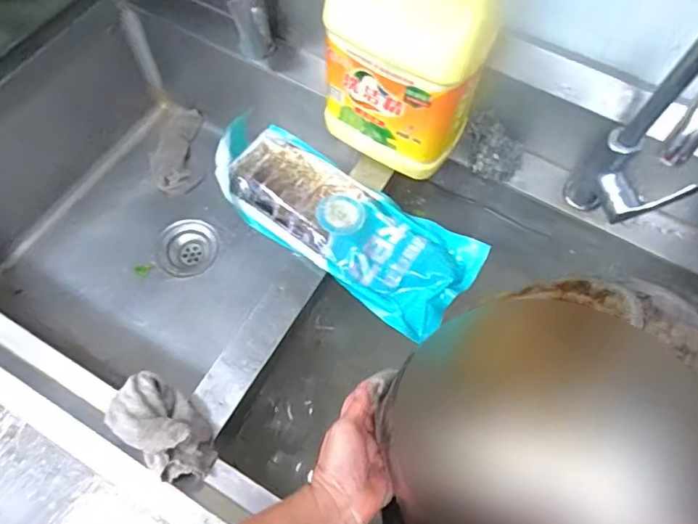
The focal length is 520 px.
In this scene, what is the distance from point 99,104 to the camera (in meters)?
0.956

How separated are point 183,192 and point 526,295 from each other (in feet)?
2.410

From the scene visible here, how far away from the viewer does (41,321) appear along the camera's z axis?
0.897m

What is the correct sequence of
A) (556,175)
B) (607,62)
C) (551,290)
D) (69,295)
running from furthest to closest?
(69,295) > (556,175) > (607,62) > (551,290)

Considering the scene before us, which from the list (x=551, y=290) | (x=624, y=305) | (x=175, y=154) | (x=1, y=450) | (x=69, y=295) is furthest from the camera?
(x=1, y=450)

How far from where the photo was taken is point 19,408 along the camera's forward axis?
4.393 ft

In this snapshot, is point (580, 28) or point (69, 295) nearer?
point (580, 28)

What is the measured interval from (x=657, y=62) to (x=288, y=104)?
25.90 inches

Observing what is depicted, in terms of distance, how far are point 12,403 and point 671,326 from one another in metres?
1.501

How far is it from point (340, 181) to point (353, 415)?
335 millimetres

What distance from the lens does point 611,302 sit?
42.2 cm

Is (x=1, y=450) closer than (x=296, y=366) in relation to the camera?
No

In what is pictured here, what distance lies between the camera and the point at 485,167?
740 mm

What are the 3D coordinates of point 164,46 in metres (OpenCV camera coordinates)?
(-0.369, -0.431, 1.033)

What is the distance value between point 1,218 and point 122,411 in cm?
54.3

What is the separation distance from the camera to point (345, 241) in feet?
2.192

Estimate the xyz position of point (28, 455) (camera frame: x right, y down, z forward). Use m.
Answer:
(-0.810, 0.489, 1.307)

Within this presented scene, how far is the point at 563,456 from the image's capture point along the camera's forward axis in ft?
1.252

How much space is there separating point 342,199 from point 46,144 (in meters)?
0.571

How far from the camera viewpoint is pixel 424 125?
64.5cm

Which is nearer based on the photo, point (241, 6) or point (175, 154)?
point (241, 6)

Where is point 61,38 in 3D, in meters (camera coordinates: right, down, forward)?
(-0.462, -0.358, 0.830)

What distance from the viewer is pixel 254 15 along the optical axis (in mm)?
738
